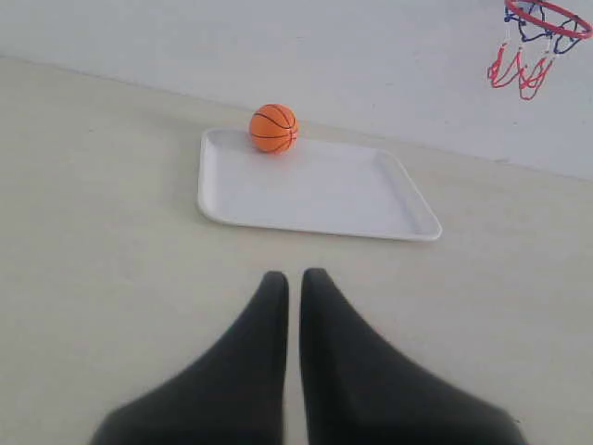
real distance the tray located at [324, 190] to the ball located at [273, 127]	3.7 inches
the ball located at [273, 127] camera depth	20.9 inches
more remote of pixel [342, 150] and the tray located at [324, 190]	Pixel [342, 150]
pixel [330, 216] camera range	19.0 inches
